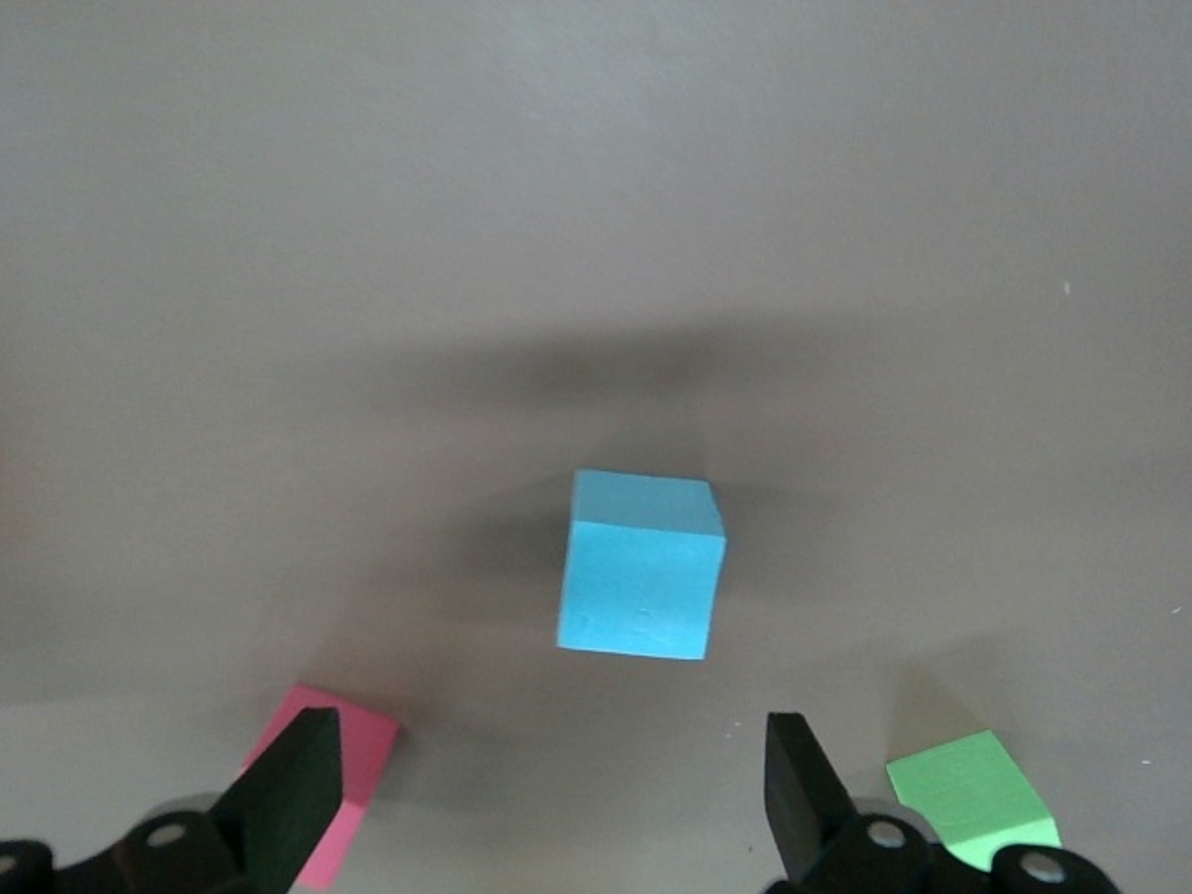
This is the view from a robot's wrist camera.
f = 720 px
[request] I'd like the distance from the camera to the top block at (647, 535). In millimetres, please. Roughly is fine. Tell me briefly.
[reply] Estimated at 281 mm.
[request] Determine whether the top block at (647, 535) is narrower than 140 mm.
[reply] yes
